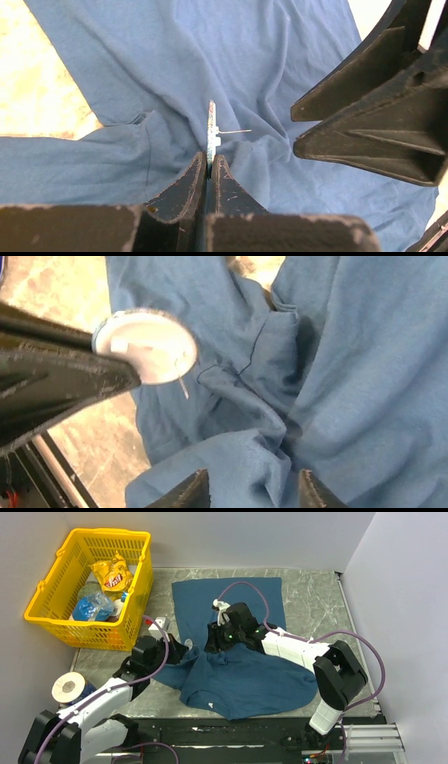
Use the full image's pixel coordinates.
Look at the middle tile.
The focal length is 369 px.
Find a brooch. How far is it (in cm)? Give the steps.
Pixel: (147, 347)
Edge pixels: (97, 328), (195, 361)
Apparent size = √((195 − 97)² + (361 − 328)²) = 103 px
True size ≈ 4.1 cm
Distance = focal length × true size / apparent size = 369 × 4.1 / 103 = 14.7 cm
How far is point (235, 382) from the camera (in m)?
0.252
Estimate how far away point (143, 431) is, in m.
0.308
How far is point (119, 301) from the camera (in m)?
0.314
